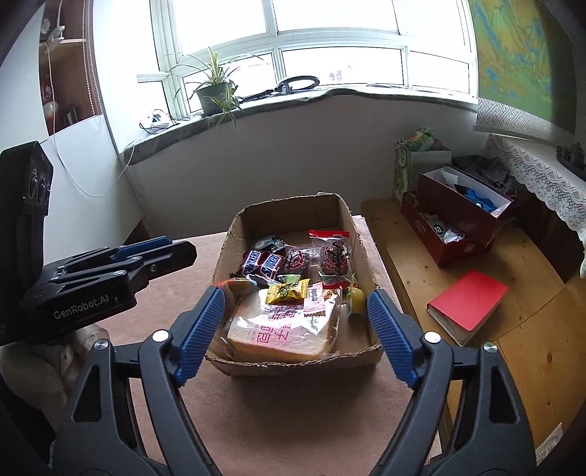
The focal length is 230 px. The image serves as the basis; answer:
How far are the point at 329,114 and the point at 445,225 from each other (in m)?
0.526

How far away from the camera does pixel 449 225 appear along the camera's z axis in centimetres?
58.6

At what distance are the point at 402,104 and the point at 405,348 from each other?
2.779 feet

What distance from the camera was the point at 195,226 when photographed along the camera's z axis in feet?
3.022

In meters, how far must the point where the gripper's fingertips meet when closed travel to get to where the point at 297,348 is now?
0.093

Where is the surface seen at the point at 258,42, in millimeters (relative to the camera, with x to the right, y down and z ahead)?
(-228, -1191, 1039)

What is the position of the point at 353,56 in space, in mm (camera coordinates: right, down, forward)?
(393, -1159, 1128)

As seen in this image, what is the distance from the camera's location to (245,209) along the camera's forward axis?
368mm

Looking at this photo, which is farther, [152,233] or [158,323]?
[152,233]

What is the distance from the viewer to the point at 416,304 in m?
0.496

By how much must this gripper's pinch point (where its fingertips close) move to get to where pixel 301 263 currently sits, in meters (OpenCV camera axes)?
(0.008, 0.004, 0.156)

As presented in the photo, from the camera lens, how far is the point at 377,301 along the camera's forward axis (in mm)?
106

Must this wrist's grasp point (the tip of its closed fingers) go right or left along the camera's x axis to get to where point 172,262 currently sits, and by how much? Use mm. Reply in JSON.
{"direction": "left", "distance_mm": 84}

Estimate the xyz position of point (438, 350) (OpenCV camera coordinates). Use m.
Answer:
(0.056, 0.047, 0.066)

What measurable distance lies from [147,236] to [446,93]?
209.7 centimetres

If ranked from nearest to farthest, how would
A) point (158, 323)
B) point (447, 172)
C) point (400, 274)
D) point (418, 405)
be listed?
point (418, 405)
point (158, 323)
point (400, 274)
point (447, 172)

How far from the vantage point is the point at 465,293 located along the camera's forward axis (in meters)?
0.441

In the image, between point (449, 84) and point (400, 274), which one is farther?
point (449, 84)

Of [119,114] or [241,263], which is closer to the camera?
[241,263]

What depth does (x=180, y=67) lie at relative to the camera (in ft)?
3.508

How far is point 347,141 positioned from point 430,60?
4.175 feet

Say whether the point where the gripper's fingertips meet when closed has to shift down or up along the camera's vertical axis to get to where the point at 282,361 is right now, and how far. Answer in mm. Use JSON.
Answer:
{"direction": "down", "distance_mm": 86}

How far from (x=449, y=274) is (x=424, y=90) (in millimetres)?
1190

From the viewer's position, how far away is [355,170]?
81.7 cm

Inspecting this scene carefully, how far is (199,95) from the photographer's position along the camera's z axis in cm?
66.8

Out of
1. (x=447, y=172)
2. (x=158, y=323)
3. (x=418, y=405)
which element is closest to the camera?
(x=418, y=405)

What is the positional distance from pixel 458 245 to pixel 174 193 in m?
1.022
